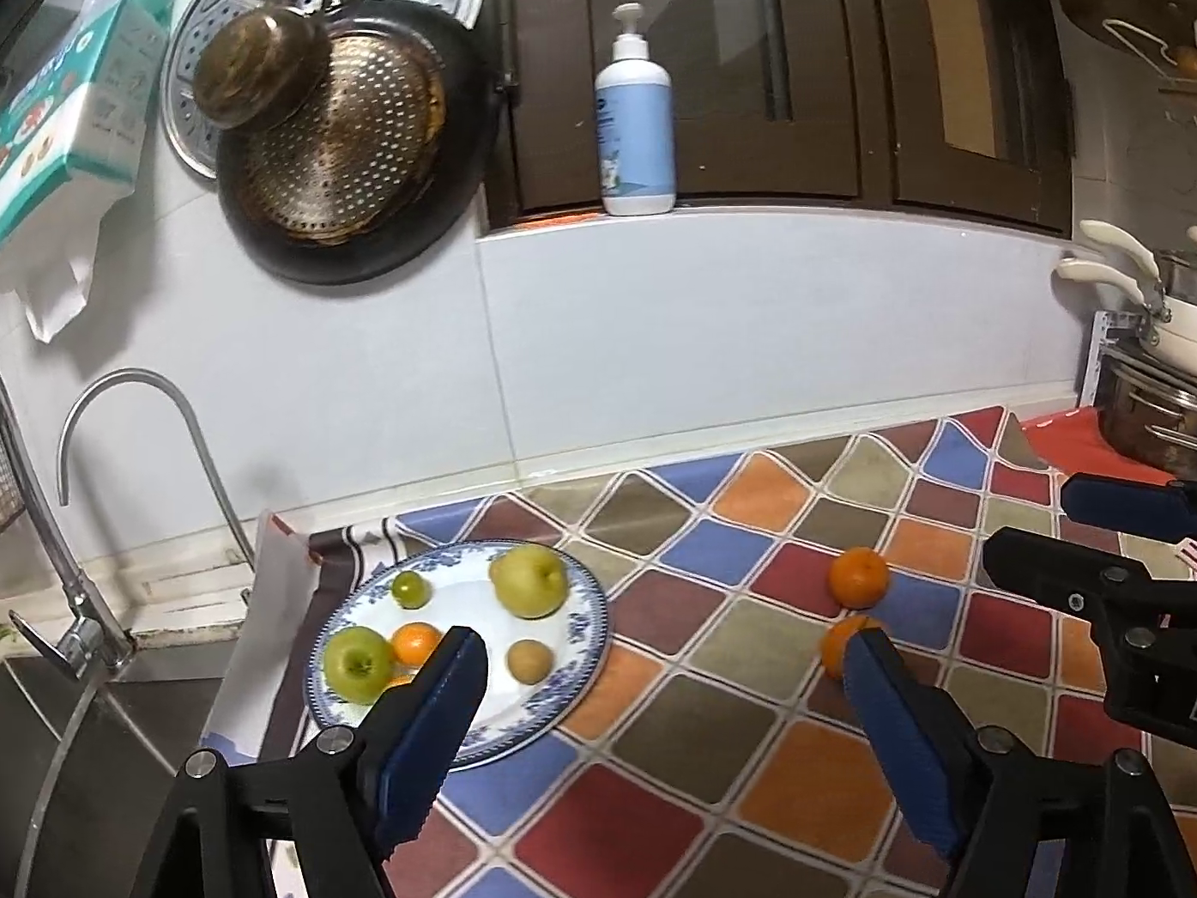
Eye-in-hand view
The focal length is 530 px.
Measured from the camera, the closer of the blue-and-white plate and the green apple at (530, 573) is the blue-and-white plate.
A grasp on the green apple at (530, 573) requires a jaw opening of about 2.0 inches.
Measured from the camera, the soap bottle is 13.3 inches away.
